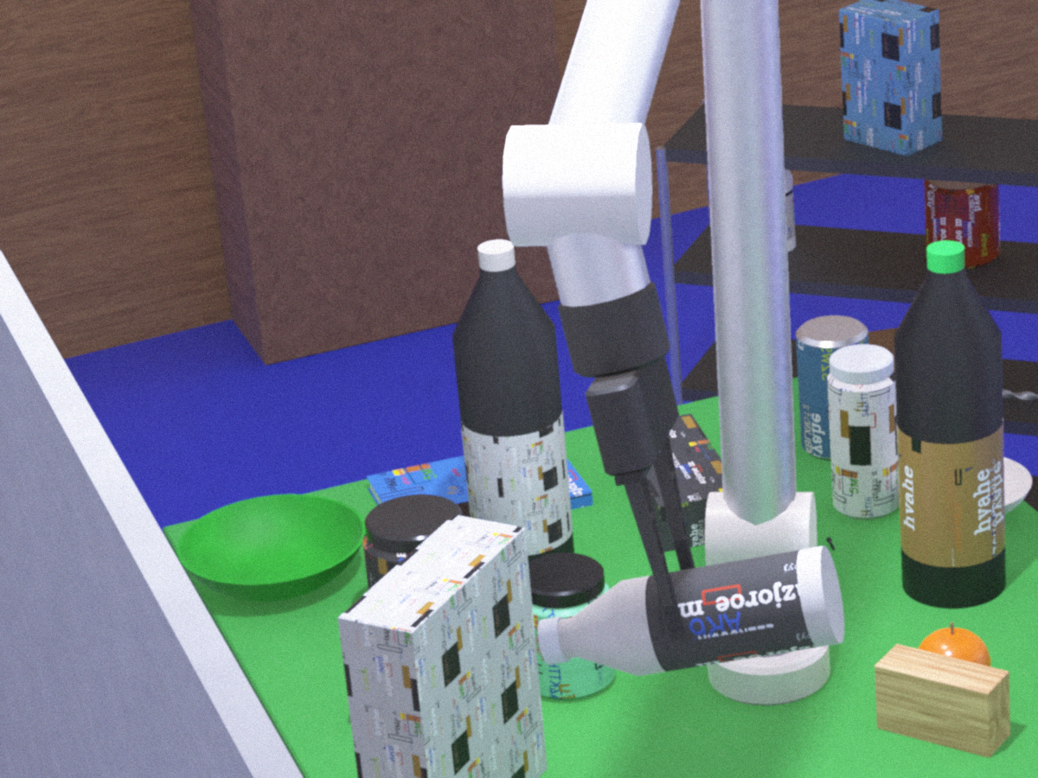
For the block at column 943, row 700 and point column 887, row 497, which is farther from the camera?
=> Point column 887, row 497.
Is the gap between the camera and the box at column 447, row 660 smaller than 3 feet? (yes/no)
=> No.
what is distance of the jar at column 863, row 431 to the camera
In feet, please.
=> Approximately 8.7 feet.
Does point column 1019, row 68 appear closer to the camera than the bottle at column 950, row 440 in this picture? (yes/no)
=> No.
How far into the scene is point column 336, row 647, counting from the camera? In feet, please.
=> Approximately 8.4 feet.
